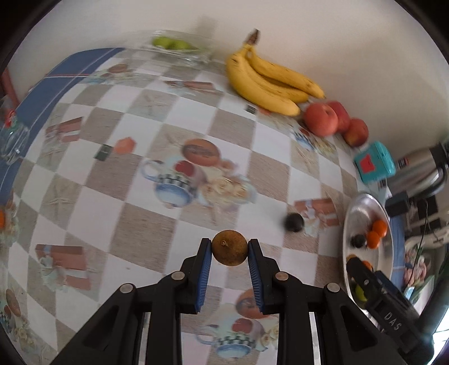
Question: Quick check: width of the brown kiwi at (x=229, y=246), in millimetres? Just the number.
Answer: 24

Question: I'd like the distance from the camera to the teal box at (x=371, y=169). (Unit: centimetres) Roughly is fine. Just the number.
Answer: 29

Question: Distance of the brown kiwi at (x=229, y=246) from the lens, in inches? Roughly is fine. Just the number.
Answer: 4

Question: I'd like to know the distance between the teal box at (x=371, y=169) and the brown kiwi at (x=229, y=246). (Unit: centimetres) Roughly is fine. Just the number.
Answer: 39

